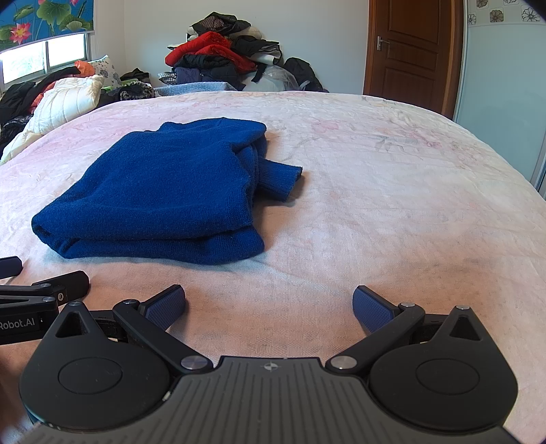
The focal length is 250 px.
1. What's the range from the camera to point 460,80? Use mm. Reply in plain English.
That's 884 millimeters.
2. Between point 148,120 and point 460,80, how far is it? Use mm. Reply in plain English.
Close to 1441 millimeters.
3. Pick the nearer of point 148,120 and point 306,151. Reply in plain English.
The closer one is point 306,151.
